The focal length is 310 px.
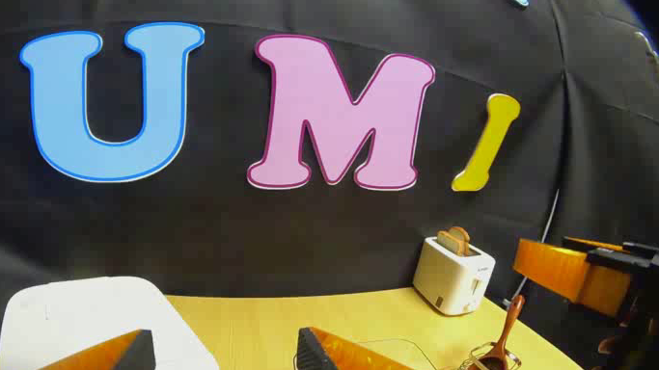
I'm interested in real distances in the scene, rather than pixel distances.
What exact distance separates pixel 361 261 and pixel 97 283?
556 millimetres

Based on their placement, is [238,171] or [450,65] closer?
[238,171]

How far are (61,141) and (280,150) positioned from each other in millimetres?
392

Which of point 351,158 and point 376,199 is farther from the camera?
point 376,199

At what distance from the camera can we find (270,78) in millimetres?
477

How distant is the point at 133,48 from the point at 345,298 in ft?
2.525

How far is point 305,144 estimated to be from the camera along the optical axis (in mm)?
541

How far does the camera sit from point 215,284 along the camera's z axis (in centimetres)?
60.9

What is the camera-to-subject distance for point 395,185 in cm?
64.5

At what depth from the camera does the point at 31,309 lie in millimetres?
222

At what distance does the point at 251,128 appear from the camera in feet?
1.633

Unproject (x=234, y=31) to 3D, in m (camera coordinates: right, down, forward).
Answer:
(-0.131, -0.284, 0.426)

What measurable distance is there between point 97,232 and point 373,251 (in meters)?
0.604

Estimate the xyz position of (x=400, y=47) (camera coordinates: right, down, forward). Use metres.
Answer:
(0.155, -0.287, 0.528)

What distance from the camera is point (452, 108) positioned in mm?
614

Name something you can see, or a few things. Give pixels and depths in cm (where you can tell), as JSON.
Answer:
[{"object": "wooden table", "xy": [248, 324], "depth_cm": 57.1}, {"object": "white rice cooker", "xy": [77, 315], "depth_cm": 24.9}, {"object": "chopstick holder", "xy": [491, 367]}, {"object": "white toaster", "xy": [453, 276], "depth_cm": 67.0}]

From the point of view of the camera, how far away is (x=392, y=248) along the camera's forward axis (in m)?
0.725

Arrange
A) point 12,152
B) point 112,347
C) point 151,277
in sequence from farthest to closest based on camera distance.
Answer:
point 151,277 > point 12,152 > point 112,347
